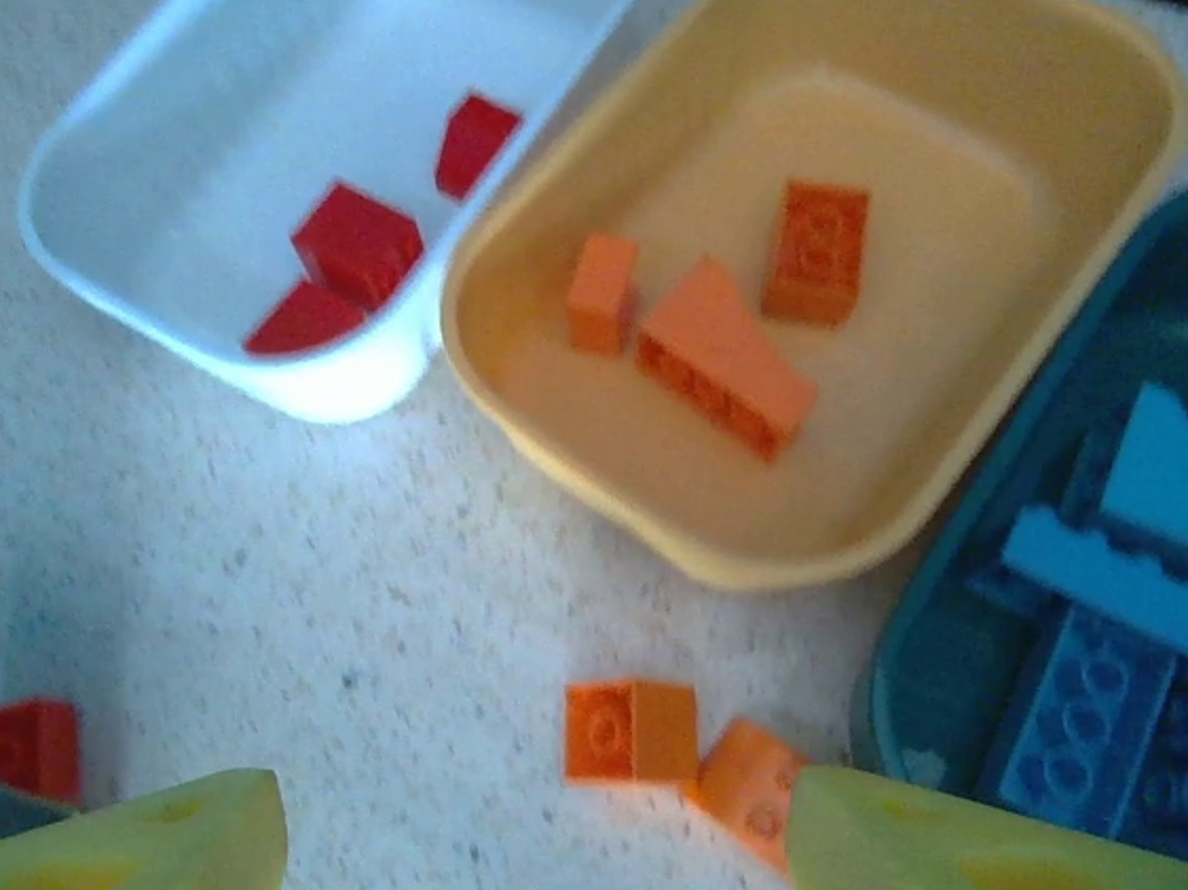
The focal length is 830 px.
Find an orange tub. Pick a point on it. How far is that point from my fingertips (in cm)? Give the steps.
Where the fingertips would meet: pixel (535, 810), depth: about 9.3 cm
Orange tub: pixel (901, 411), depth: about 29.9 cm
Ahead = object depth - fingertip depth = 29.9 - 9.3 = 20.6 cm
Right of the fingertips: about 13.6 cm
Down from the fingertips: about -6.8 cm
Total distance = sqrt(ahead^2 + right^2 + down^2) = sqrt(20.6^2 + 13.6^2 + (-6.8)^2) = 25.6 cm
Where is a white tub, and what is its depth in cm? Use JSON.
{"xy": [354, 377], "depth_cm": 27.8}
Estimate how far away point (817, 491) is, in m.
0.29
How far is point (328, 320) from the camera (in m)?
0.32
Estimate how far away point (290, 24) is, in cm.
36.7
